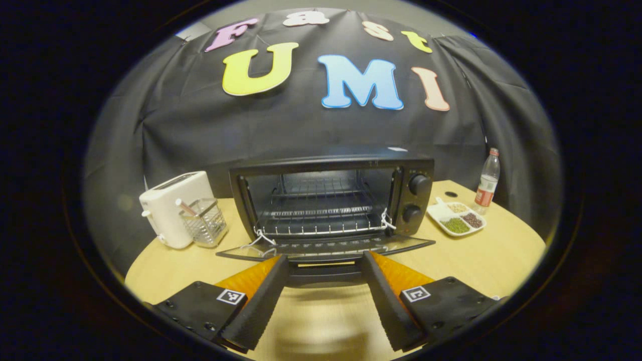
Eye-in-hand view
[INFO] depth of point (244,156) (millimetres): 550
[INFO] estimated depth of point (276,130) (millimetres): 543
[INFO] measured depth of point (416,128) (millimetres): 587
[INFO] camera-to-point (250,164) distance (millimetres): 236
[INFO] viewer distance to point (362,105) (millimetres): 551
